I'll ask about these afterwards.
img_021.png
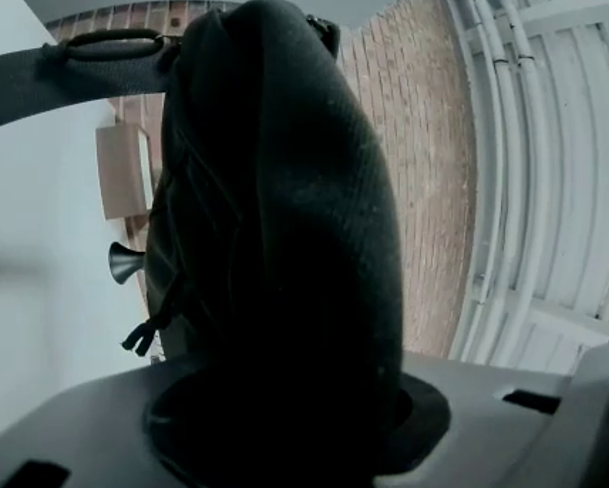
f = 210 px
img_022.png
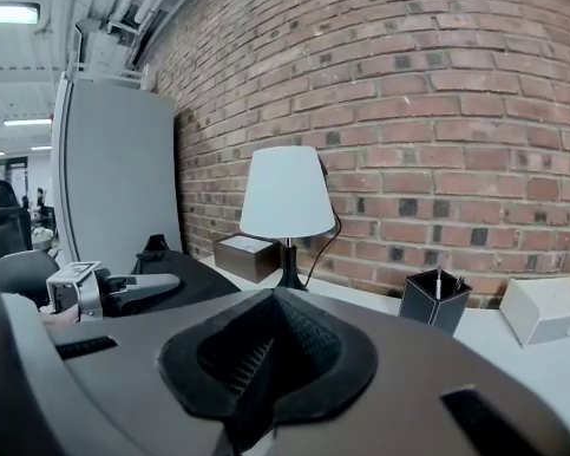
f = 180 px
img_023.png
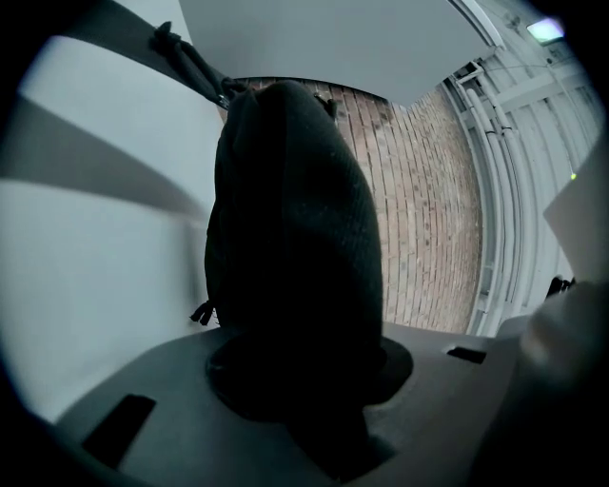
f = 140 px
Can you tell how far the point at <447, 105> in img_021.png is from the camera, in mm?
In camera coordinates, the point at <447, 105> in img_021.png has a depth of 913 millimeters.
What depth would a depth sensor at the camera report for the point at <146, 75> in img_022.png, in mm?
Relative to the camera, the point at <146, 75> in img_022.png sits at a depth of 809 millimeters.
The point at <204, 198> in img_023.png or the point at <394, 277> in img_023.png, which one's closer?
Of the point at <394, 277> in img_023.png and the point at <204, 198> in img_023.png, the camera is closer to the point at <204, 198> in img_023.png.
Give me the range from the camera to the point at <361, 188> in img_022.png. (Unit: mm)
The camera sees the point at <361, 188> in img_022.png at a depth of 416 millimeters.
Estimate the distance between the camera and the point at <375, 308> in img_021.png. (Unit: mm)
From the look of it, the point at <375, 308> in img_021.png is 70 millimeters from the camera.
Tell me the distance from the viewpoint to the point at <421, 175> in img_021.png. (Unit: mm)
The point at <421, 175> in img_021.png appears at a camera distance of 900 millimeters.
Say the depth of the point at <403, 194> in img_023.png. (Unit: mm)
Relative to the camera, the point at <403, 194> in img_023.png sits at a depth of 535 millimeters.
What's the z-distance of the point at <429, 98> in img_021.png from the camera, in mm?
The depth of the point at <429, 98> in img_021.png is 839 millimeters.
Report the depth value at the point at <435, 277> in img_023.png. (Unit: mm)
The camera is separated from the point at <435, 277> in img_023.png by 610 millimeters.
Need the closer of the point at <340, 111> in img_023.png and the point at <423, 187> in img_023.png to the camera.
Of the point at <423, 187> in img_023.png and the point at <340, 111> in img_023.png, the one nearer the lens is the point at <340, 111> in img_023.png.
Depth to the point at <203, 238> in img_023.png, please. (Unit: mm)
The point at <203, 238> in img_023.png is at a depth of 213 millimeters.
